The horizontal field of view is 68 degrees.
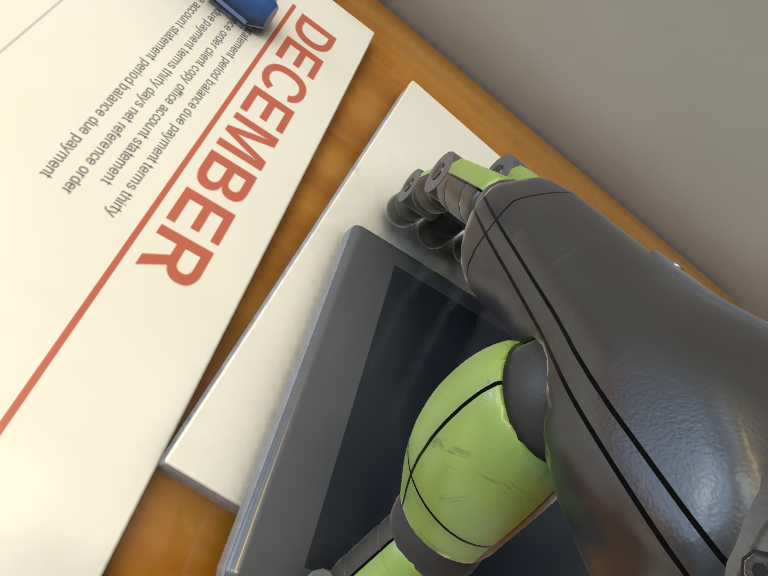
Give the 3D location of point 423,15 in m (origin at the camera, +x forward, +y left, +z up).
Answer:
(0.311, -0.022, 0.149)

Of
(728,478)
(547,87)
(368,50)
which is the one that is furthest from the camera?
(547,87)

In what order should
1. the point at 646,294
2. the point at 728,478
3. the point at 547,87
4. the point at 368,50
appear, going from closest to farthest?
the point at 728,478 → the point at 646,294 → the point at 368,50 → the point at 547,87

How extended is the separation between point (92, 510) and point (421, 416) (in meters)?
0.093

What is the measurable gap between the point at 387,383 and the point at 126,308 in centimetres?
8.4

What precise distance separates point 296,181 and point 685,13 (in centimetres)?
20.6

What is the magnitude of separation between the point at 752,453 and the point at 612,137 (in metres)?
0.301

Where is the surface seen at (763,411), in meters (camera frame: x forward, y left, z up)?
(0.069, -0.046, -0.015)

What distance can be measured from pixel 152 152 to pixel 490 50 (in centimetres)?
20.2

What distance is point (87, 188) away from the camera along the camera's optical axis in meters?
0.176

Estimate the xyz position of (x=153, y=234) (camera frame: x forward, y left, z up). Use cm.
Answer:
(18.2, 7.4, 1.7)

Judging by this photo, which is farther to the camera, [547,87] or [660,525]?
[547,87]

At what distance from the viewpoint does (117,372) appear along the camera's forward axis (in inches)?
6.31

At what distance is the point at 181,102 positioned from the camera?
208 millimetres

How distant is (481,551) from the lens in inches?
4.45

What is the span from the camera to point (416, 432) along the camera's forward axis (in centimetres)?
11.3

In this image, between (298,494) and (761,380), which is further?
(298,494)

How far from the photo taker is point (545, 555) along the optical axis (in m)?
0.195

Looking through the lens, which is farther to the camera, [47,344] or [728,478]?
[47,344]

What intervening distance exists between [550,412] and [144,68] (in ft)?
0.623

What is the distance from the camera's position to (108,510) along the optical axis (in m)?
0.146

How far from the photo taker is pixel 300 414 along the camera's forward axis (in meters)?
0.167

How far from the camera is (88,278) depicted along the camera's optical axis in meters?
0.166
